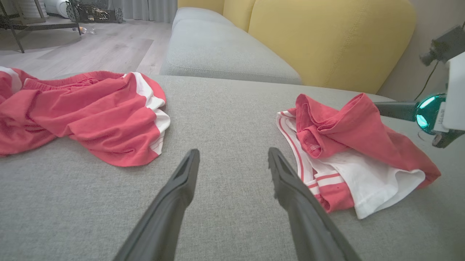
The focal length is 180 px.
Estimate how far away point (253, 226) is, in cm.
17.8
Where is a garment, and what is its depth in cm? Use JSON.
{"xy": [359, 172], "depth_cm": 22.6}
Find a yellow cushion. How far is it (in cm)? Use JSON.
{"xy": [339, 39], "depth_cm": 61.8}
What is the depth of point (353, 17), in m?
0.576
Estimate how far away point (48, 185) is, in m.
0.171
